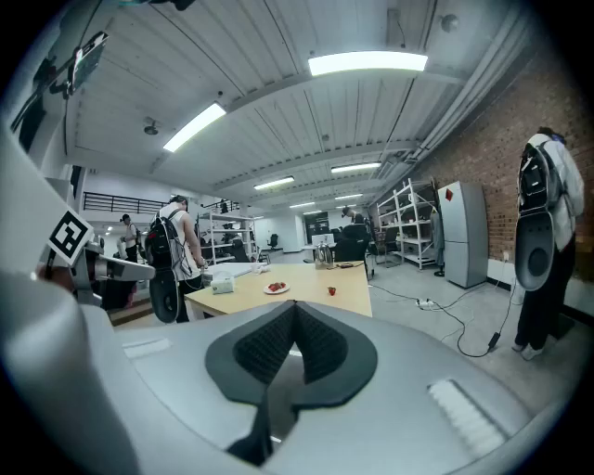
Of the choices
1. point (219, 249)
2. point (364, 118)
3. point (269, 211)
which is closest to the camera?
point (364, 118)

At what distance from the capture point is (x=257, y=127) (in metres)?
1.93

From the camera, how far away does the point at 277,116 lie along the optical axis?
1.76 meters

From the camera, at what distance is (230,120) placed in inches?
64.58

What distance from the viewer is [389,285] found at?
83.80 inches

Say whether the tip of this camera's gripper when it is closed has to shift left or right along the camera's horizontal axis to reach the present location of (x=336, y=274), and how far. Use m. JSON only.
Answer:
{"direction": "right", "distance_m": 0.274}

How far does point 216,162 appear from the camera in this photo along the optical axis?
106.04 inches

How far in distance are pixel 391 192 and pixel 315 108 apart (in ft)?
13.28

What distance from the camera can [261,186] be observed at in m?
3.61

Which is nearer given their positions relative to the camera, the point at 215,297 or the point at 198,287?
the point at 215,297

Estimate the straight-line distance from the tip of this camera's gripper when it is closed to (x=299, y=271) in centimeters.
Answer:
105.8

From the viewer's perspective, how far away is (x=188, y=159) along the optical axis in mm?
2279

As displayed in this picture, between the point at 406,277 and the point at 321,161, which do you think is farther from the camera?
the point at 321,161

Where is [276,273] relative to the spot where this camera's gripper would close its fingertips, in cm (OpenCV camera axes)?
(-17.7, 28.7, 103.1)

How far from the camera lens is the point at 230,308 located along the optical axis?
55.2cm

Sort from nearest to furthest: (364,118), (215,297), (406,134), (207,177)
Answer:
(215,297), (364,118), (406,134), (207,177)

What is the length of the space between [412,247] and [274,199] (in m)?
4.82

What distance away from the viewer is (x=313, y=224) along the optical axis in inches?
209.56

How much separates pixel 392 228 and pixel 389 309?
2.53 m

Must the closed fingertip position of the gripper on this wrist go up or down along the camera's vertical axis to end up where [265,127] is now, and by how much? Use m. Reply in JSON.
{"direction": "up", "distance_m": 1.788}

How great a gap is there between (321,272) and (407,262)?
344.0 cm

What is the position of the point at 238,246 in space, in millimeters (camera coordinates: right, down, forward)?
(-1186, 271, 2631)

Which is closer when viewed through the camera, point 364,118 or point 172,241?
point 172,241

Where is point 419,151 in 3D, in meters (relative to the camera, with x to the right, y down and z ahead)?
(2.567, -1.722, 2.170)

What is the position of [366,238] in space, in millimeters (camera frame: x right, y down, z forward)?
(712, 66, 1381)

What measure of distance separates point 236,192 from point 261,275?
165.78 inches

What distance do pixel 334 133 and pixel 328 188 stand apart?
8.386ft
